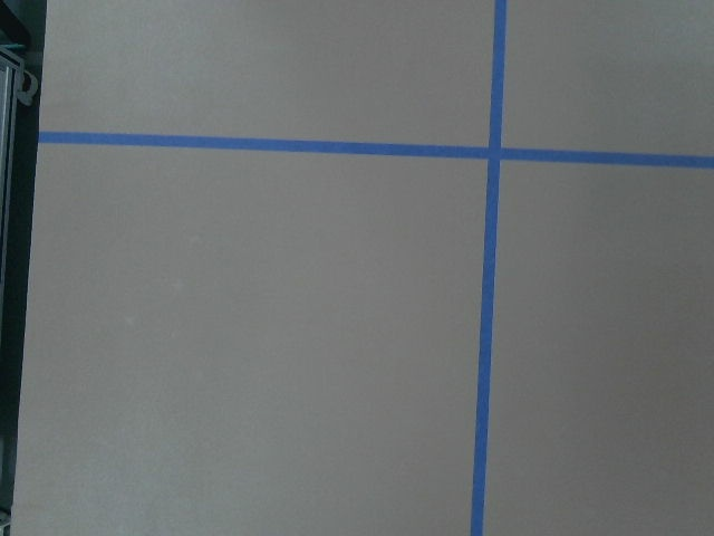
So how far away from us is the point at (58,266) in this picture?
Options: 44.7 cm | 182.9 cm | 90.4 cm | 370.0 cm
44.7 cm
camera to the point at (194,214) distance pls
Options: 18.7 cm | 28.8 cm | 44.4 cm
44.4 cm
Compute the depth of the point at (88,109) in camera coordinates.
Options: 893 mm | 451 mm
451 mm
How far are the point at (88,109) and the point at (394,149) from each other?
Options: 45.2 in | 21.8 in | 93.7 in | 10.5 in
10.5 in
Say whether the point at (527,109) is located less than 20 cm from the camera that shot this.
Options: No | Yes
No
